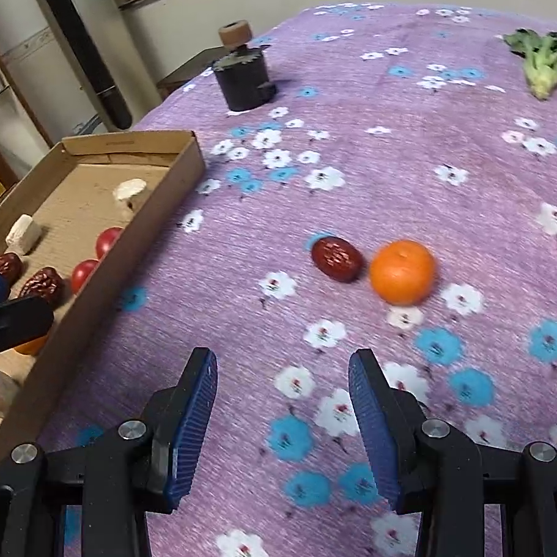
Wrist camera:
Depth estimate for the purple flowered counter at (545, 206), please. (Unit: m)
0.183 m, roughly.
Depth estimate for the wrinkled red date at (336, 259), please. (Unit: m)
0.197 m, roughly.
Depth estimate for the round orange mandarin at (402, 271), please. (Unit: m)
0.173 m, roughly.
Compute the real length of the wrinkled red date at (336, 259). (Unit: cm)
Probably 3.2 cm.
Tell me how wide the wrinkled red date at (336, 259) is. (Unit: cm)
About 2.2 cm, judging by the image.
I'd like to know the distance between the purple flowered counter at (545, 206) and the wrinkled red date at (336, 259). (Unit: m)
They're about 0.133 m apart.
